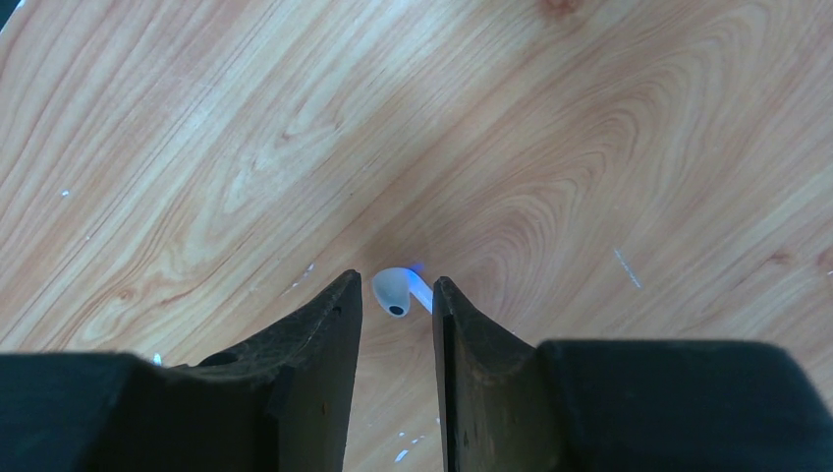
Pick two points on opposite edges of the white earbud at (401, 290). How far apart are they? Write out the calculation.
Actual size ≈ 1.8 cm
Edge pixels: (399, 267), (405, 314)
Apparent size = sqrt((405 - 399)^2 + (314 - 267)^2) = 47 px
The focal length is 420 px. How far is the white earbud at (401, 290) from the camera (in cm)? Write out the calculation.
Depth = focal length * actual size / apparent size = 420 * 1.8 / 47 = 16.1 cm
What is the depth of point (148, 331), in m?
0.166
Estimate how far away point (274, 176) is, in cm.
14.8
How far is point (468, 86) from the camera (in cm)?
14.2
